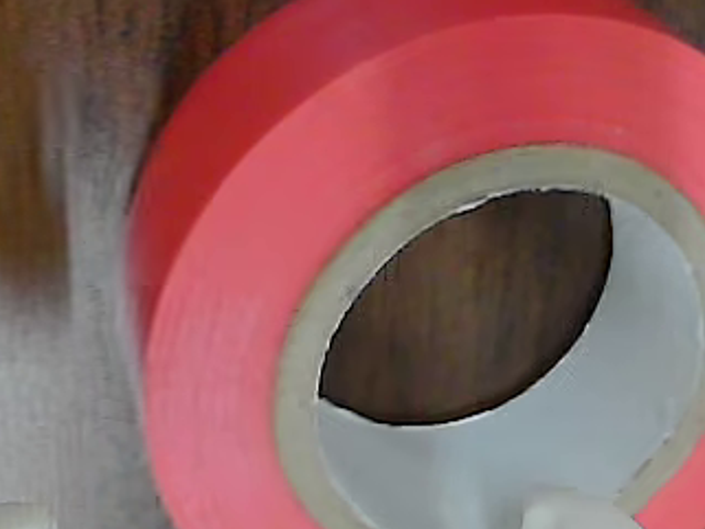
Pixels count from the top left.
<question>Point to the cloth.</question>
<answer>I can't tell, because I don't see any cloth.</answer>
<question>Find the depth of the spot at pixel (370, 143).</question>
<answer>106 millimeters.</answer>
